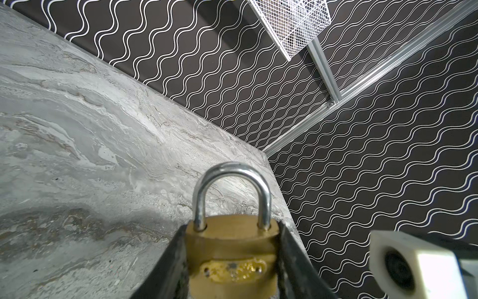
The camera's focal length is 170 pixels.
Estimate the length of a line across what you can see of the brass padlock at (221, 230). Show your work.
Real size ≈ 4.5 cm
Opposite edges: (186, 230), (278, 230)
Apparent size = 278 - 186 = 92 px
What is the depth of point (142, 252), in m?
0.24
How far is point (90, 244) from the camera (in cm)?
20.2
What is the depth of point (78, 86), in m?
0.30
